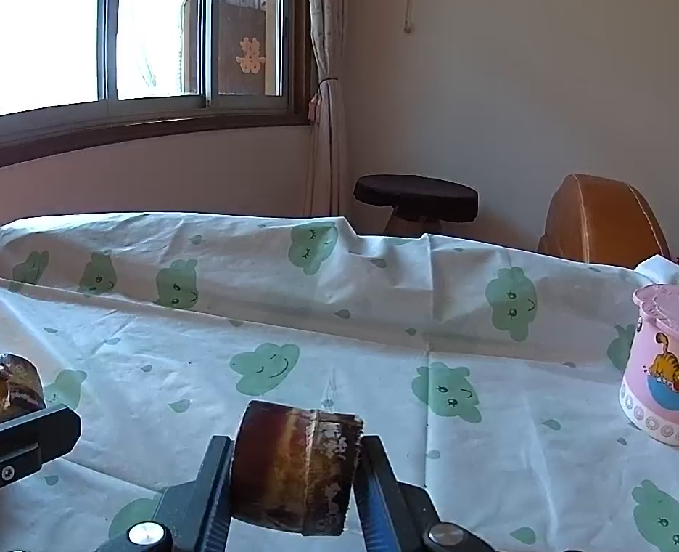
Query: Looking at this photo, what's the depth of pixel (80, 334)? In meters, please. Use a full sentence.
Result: Relative to the camera, pixel (80, 334) sits at a depth of 0.31 meters.
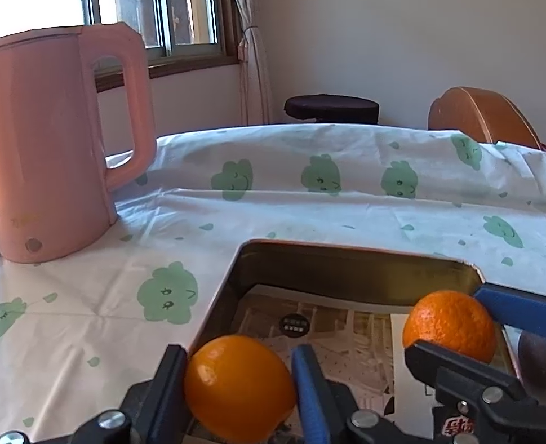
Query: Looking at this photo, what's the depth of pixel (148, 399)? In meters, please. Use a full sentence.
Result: Relative to the camera, pixel (148, 399) sits at a depth of 0.08 meters.
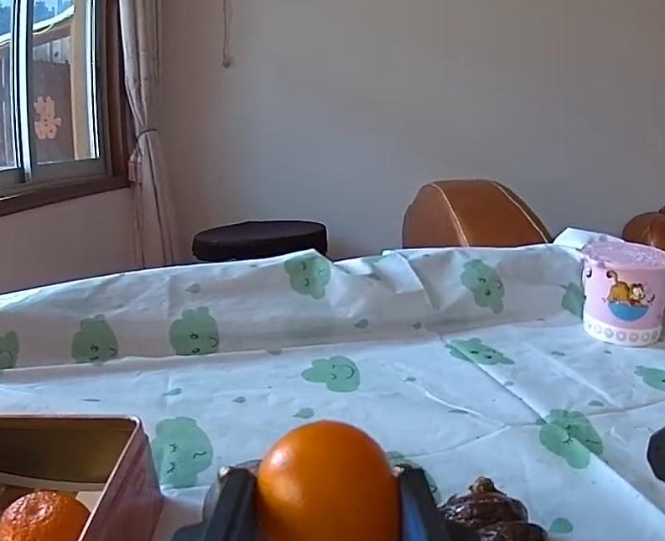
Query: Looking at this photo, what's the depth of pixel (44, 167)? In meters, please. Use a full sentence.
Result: Relative to the camera, pixel (44, 167) sits at a depth of 1.76 meters.
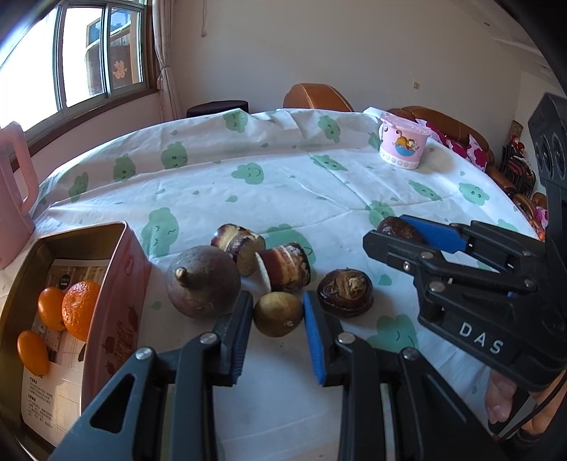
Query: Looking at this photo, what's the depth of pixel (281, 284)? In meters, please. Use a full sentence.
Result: Relative to the camera, pixel (281, 284) sits at a depth of 0.13 meters.
